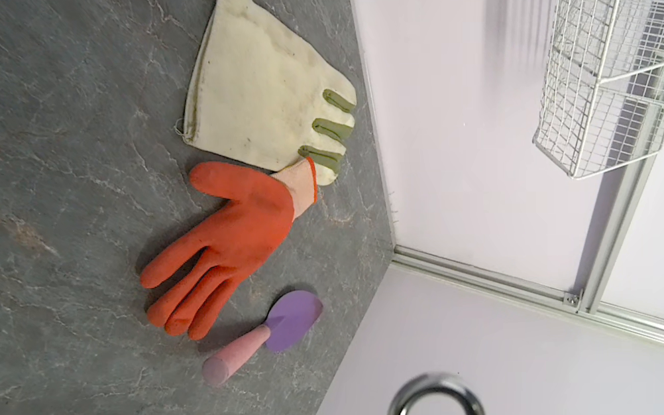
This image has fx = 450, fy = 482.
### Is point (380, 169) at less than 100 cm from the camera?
Yes

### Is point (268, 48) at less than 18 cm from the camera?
No

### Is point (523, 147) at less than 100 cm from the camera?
Yes

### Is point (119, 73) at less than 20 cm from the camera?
No

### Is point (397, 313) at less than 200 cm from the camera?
Yes

